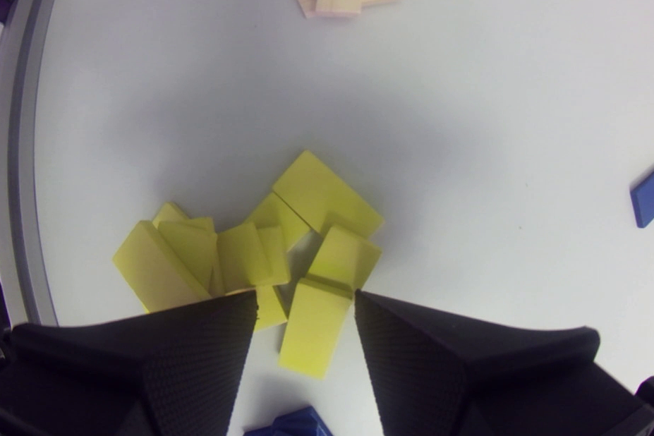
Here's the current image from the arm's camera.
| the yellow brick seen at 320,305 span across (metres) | 0.021 |
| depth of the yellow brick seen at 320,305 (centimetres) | 11.8 |
